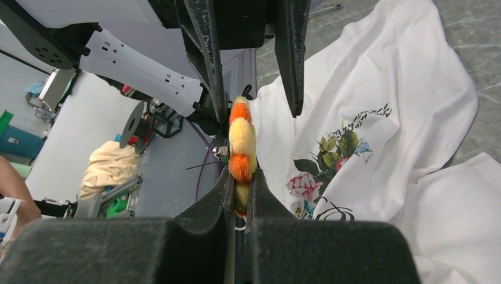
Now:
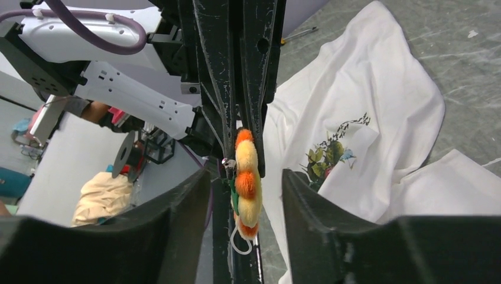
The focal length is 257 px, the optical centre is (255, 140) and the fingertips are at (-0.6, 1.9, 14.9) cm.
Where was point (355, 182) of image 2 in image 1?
[369, 178]
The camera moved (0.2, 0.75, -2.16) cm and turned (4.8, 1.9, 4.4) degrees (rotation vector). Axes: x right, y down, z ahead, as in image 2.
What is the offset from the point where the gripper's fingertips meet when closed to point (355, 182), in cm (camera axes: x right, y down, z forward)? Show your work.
In image 1: (369, 178)
Lens distortion: small
Without the rotation = (369, 178) rotated by (-4.8, -1.9, -4.4) degrees = (364, 191)
Parallax in x = 364 - 355 = 9 px, too small to triangulate
Depth ≈ 34.9 cm
Right of the camera ≈ 13.8 cm
Down from the camera ≈ 5.7 cm
From the fingertips = (right, down, depth) - fingertips = (13.8, 5.7, 34.9) - (-0.6, 1.9, 14.9) = (14.4, 3.8, 20.0) cm
If I closed now, would that point be between the fingertips? no
